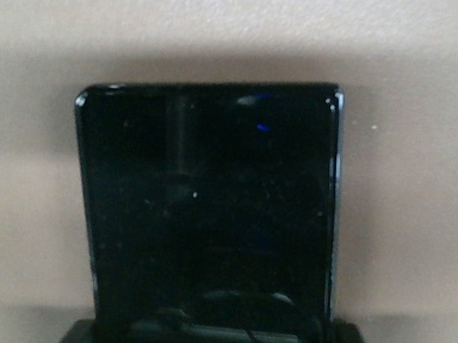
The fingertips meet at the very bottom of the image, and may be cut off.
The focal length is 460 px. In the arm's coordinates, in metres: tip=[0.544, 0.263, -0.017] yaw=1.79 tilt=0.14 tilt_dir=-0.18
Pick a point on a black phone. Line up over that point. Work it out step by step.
Black phone: at (210, 216)
Spot straight below the gripper: (220, 338)
Gap right in the picture ≈ 0.003 m
Gap up in the picture ≈ 0.058 m
Picture right, in the arm's axes = (cos(yaw), sin(yaw)) = (cos(1.79), sin(1.79)) = (-0.217, 0.976)
Picture up, in the arm's axes = (-sin(yaw), cos(yaw)) = (-0.976, -0.217)
Move = gap right × picture right + gap up × picture up = 0.003 × (-0.217, 0.976) + 0.058 × (-0.976, -0.217) = (-0.057, -0.010) m
Target = tip + move = (0.544, 0.263) + (-0.057, -0.010) = (0.487, 0.253) m
Distance to move = √((-0.057)² + (-0.010)²) = 0.058 m
Lined up to begin with (within 0.02 m)? 0.058 ≥ 0.02, so no
